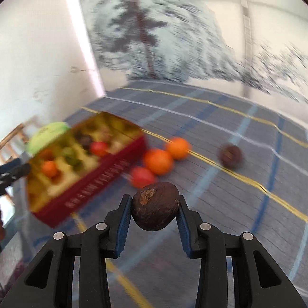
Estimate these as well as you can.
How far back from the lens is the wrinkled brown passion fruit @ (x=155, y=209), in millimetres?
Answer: That's 95 millimetres.
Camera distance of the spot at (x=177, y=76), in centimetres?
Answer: Looks like 65.7 centimetres.
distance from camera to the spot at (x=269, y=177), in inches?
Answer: It's about 7.3 inches away.
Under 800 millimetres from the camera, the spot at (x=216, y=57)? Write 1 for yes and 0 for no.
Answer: 1
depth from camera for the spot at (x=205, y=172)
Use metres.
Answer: That's 0.221 metres.
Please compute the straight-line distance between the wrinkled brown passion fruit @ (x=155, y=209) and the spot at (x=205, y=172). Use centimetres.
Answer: Around 14.9 centimetres.
